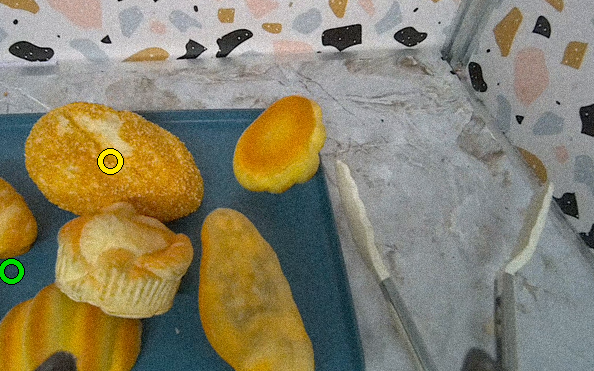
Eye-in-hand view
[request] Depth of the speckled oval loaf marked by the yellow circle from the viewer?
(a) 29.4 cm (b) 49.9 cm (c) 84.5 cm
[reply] (a)
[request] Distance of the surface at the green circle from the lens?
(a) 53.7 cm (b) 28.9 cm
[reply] (b)
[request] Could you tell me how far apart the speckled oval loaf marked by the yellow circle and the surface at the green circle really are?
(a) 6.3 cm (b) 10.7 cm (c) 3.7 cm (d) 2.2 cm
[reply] (b)
